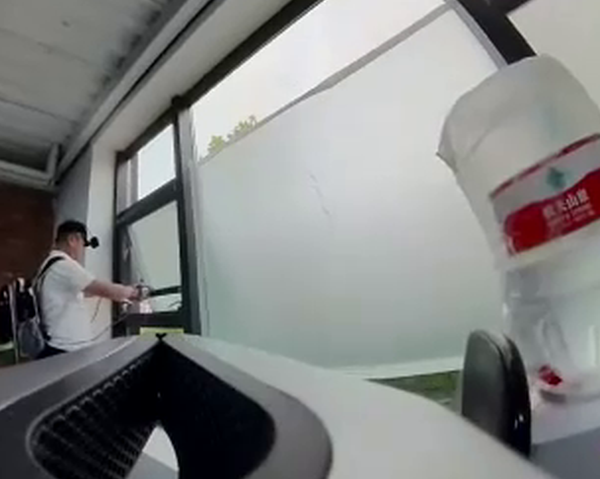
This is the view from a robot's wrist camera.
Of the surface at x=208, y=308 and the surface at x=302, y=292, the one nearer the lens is the surface at x=302, y=292.
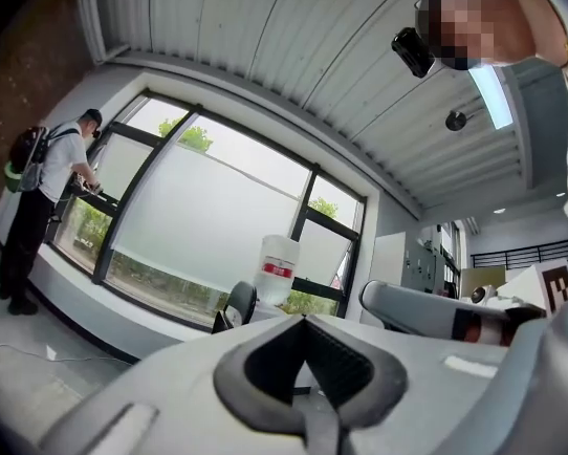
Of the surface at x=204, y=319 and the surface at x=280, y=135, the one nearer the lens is the surface at x=204, y=319.
